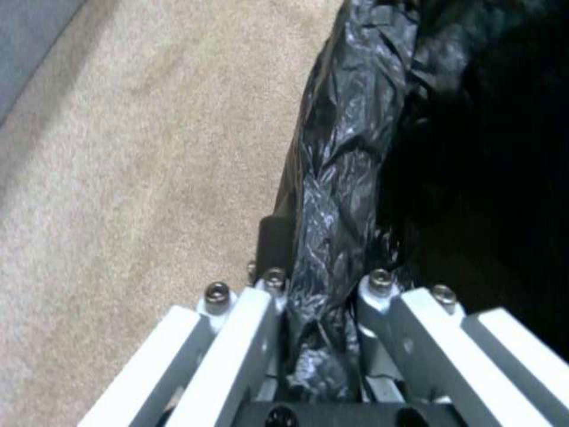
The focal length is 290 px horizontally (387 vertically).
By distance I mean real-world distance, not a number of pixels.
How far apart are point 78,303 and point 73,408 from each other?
3.14 inches

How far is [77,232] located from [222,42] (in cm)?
26.5

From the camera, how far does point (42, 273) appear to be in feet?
1.055

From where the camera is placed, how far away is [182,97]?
1.277ft

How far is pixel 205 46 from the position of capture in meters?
0.412

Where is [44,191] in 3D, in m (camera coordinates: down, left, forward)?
(-0.018, 0.285, 0.341)

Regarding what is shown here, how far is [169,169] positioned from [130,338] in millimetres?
154

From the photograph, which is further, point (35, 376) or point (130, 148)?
point (130, 148)

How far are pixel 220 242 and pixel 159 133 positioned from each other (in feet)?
0.444

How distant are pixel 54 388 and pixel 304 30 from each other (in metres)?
0.459

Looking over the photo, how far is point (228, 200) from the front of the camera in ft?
1.188

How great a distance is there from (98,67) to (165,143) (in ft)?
0.408

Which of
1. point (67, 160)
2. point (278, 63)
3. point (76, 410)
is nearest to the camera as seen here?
point (76, 410)

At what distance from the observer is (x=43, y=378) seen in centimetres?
29.9

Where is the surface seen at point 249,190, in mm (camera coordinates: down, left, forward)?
(-21, 43, 368)

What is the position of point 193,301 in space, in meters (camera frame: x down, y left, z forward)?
(0.076, 0.103, 0.330)

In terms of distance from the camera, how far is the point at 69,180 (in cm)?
34.7

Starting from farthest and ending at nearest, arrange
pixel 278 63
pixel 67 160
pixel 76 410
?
pixel 278 63, pixel 67 160, pixel 76 410

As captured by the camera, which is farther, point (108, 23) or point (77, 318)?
point (108, 23)

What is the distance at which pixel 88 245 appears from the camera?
334 mm

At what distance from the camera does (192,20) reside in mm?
420

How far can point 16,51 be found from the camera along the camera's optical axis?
0.336 meters
